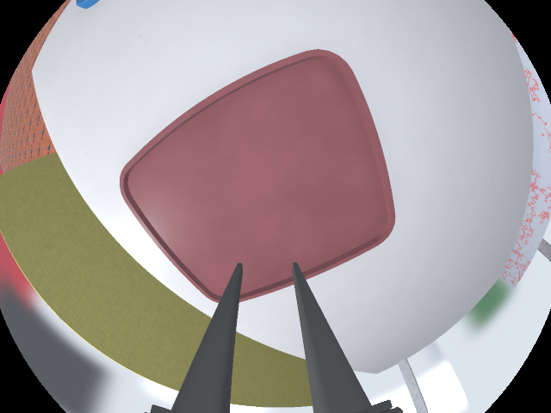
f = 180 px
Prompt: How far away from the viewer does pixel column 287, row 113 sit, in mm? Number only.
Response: 139

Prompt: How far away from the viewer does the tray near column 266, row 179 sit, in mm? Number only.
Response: 162

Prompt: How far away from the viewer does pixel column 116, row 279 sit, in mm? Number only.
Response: 355

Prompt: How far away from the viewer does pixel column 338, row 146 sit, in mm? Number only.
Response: 152

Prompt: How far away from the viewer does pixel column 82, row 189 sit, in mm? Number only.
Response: 151

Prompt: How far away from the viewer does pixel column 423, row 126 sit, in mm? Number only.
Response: 145

